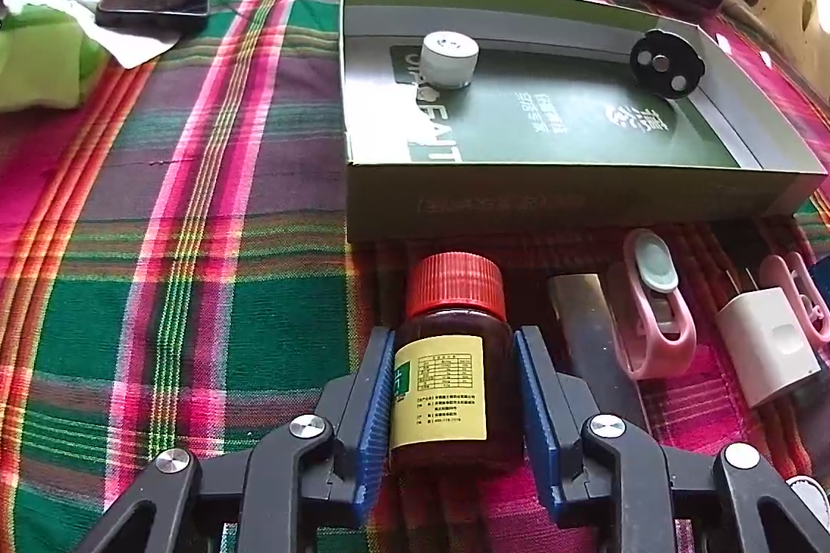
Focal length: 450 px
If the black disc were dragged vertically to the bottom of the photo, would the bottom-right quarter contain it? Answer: Yes.
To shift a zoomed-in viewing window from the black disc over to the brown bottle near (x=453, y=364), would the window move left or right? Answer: Left.
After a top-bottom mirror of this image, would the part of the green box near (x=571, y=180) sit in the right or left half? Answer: Right.
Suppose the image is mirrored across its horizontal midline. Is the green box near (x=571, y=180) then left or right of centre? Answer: Right.
